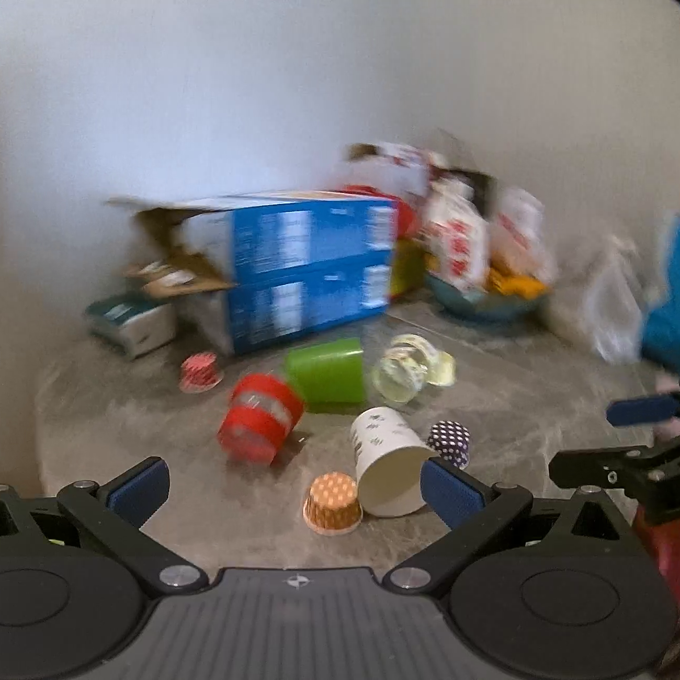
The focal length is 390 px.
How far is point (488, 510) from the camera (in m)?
0.080
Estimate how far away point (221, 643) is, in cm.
4.4
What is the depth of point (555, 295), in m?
0.582
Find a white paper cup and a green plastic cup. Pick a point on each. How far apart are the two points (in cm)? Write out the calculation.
White paper cup: at (391, 454), depth ≈ 27.0 cm
Green plastic cup: at (327, 374), depth ≈ 40.8 cm
Offset in the image plane ≈ 6.6 cm
Depth offset = 40.8 − 27.0 = 13.8 cm
Straight-line distance = √(offset in the image plane² + depth offset²) = √(6.6² + 13.8²) = 15.3 cm
